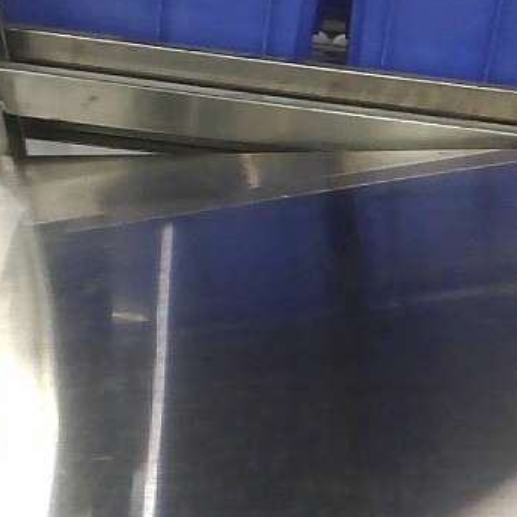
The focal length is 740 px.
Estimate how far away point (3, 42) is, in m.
0.662
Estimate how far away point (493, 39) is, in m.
0.698
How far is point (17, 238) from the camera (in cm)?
68.7
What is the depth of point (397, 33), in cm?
69.7
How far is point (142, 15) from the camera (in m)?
0.700
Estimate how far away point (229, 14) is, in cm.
69.9
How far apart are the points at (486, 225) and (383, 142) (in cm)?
15.9
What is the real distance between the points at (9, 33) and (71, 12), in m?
0.060
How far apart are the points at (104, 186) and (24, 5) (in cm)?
19.2
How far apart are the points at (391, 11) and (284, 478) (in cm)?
52.3
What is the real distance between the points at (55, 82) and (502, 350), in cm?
48.1
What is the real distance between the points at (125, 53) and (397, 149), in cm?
26.2
